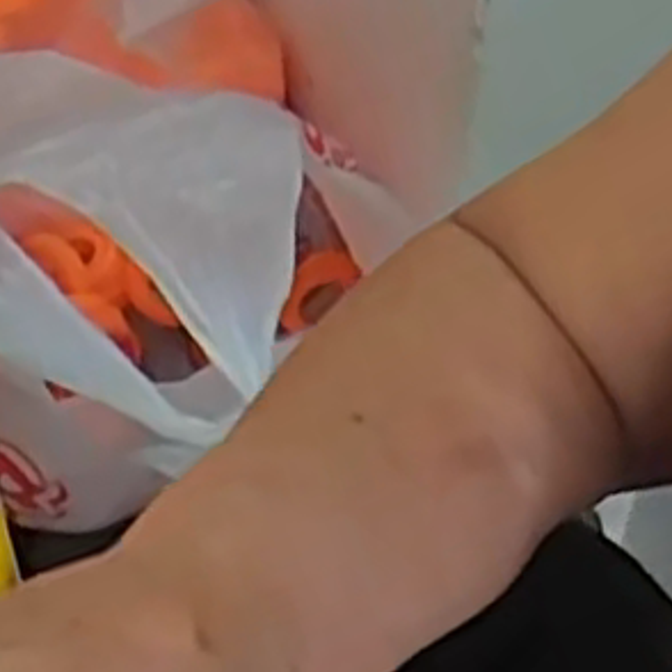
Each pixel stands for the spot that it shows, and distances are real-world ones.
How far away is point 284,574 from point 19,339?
37.5 centimetres

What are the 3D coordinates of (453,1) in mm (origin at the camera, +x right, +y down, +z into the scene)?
(79, -226, 956)

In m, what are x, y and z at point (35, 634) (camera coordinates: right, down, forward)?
(-0.042, 0.041, 0.197)

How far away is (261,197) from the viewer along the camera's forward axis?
24.48 inches

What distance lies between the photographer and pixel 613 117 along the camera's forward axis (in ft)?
1.16

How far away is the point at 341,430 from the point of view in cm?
29.2

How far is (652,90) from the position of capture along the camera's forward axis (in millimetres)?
346

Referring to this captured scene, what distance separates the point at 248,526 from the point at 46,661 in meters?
0.06

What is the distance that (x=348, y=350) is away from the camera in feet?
1.07

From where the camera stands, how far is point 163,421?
0.60m

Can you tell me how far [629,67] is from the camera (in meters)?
0.69

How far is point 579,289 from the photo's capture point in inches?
13.30

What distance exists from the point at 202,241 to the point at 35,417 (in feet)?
0.35

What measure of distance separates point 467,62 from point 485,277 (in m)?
0.61

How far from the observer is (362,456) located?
0.29m

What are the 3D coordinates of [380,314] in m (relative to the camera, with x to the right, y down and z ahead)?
(0.010, -0.005, 0.336)

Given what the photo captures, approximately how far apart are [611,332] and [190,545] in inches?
5.52
